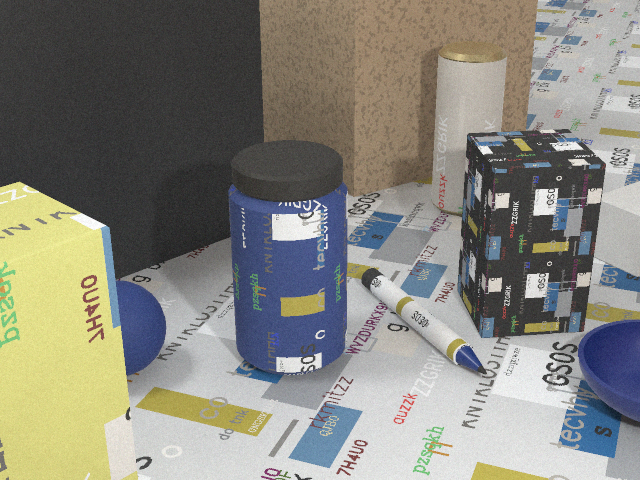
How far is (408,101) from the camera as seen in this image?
799 millimetres

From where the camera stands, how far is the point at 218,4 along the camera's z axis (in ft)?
2.151

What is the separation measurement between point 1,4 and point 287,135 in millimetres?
366

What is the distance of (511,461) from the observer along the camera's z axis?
1.589ft

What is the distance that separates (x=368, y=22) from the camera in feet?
2.450

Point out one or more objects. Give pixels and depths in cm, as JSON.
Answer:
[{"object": "box", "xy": [528, 231], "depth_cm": 56.4}, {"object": "jar", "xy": [289, 255], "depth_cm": 51.7}]

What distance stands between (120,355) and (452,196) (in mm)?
443

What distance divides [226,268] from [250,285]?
0.154 meters

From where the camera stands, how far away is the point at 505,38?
83.5 centimetres

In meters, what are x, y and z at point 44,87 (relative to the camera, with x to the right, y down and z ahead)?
(-0.172, -0.095, 0.584)

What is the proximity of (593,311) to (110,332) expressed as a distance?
1.232 ft

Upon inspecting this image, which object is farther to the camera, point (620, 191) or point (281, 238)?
point (620, 191)

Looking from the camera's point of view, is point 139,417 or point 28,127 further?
point 28,127

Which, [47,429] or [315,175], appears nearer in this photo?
[47,429]

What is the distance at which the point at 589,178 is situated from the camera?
21.78 inches

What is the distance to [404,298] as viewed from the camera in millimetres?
612

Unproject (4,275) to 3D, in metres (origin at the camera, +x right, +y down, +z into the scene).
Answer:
(-0.107, 0.012, 0.315)

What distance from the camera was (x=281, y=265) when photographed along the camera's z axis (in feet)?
1.704
